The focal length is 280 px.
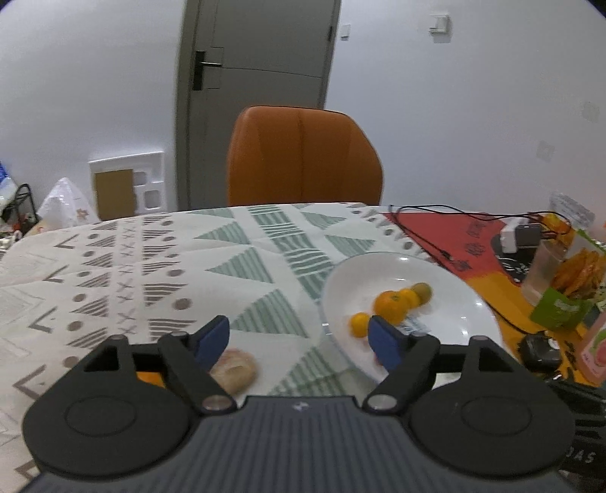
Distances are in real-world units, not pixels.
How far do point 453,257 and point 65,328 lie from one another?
1.879ft

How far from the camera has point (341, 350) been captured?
0.698ft

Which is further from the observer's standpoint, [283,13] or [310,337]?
[283,13]

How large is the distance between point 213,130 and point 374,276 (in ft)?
4.724

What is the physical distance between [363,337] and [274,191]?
52.4cm

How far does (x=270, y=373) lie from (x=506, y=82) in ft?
3.177

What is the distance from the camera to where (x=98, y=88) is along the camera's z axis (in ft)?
3.323

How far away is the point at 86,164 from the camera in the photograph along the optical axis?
1.198 metres

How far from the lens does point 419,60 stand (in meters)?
0.865

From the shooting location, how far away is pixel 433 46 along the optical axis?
2.544ft

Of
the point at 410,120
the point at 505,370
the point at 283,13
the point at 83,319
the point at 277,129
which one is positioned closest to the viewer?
the point at 505,370

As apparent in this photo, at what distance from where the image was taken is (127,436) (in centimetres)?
4.1

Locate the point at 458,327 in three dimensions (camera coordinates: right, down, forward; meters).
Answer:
(0.184, 0.086, 0.283)

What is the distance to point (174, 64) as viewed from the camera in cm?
113.4

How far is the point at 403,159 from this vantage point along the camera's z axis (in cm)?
108.9

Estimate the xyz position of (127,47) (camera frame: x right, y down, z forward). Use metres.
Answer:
(-0.900, -1.072, 0.962)

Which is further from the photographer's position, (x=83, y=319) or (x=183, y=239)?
(x=183, y=239)

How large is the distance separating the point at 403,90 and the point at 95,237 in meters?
1.198

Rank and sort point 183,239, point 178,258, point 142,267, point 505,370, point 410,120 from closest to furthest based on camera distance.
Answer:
point 505,370 → point 142,267 → point 178,258 → point 183,239 → point 410,120

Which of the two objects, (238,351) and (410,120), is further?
(410,120)

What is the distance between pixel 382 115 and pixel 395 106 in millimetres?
93

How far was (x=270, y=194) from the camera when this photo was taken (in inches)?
27.50

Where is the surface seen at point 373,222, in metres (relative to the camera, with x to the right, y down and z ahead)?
(0.126, -0.053, 0.475)
